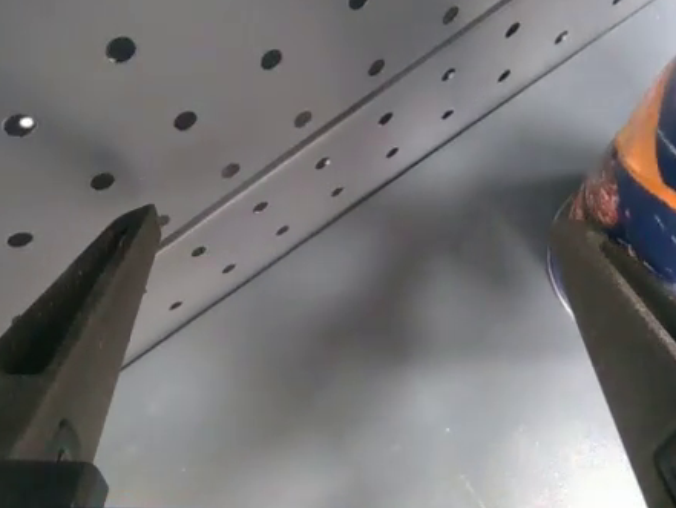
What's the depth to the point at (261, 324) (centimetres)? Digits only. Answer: 19.5
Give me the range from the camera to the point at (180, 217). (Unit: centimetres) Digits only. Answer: 14.8
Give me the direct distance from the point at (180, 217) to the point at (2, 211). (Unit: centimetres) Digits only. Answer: 4.7
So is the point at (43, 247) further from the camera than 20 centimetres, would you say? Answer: no
